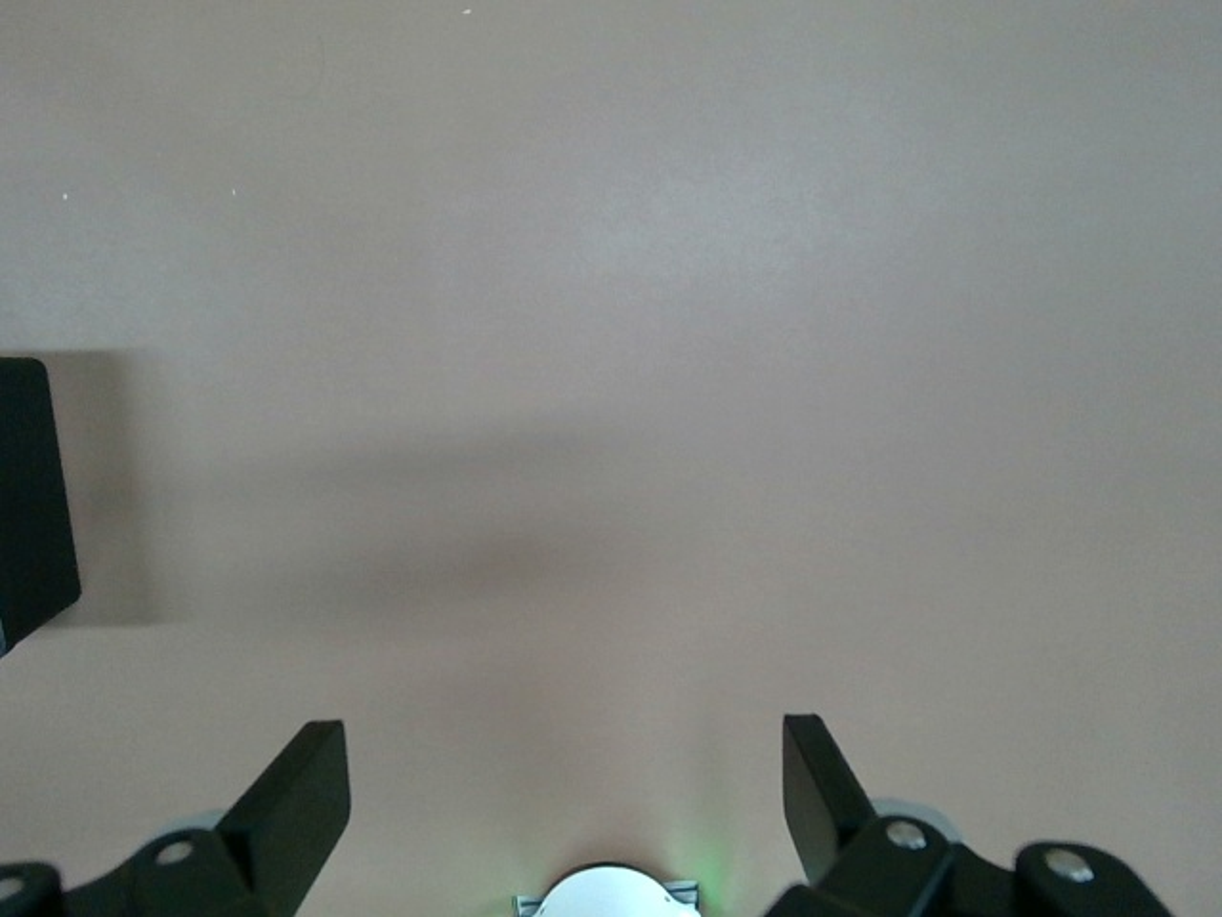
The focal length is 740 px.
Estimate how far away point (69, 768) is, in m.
0.708
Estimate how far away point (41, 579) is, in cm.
61.4
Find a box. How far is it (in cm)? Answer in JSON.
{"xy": [29, 499], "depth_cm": 59.8}
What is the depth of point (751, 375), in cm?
64.0
